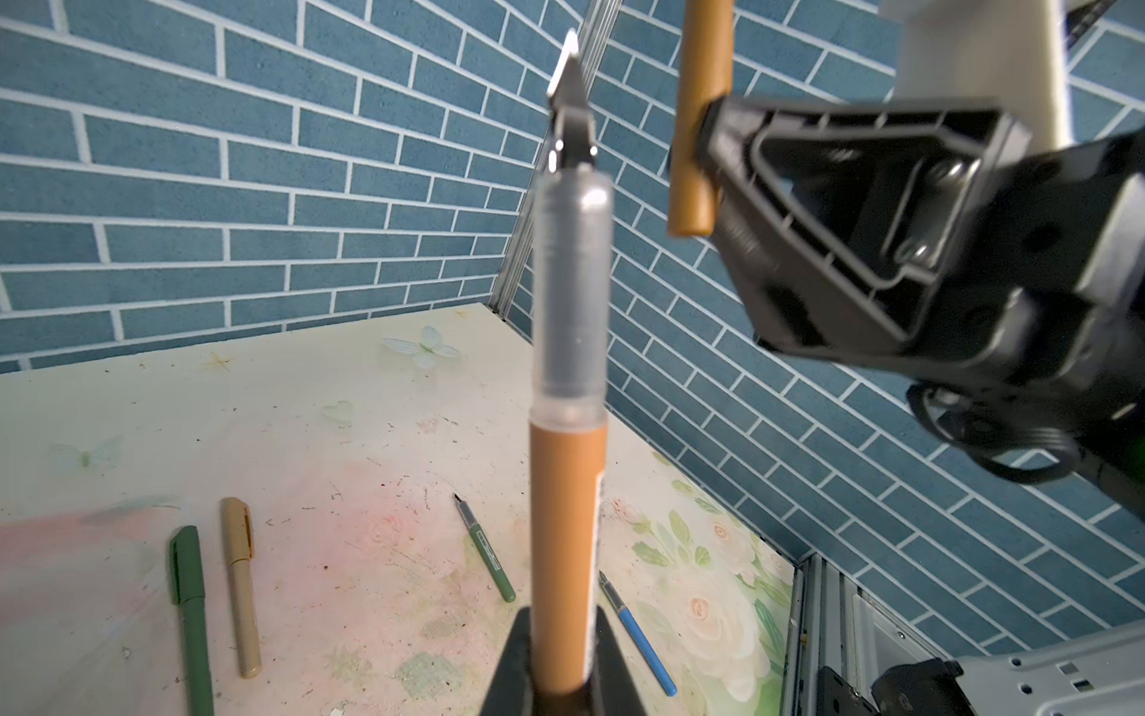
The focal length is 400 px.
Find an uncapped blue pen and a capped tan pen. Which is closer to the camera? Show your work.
Uncapped blue pen: pixel (638, 633), depth ≈ 41.3 cm
Capped tan pen: pixel (242, 589), depth ≈ 30.4 cm
Compare the depths: 30.4 < 41.3
Closer to the camera: capped tan pen
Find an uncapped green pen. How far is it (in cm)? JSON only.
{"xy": [489, 552], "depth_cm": 41.0}
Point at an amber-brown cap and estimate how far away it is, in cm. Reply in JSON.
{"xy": [692, 122], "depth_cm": 9.2}
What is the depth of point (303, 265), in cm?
50.3
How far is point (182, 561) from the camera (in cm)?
30.0
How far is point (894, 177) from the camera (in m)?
0.10
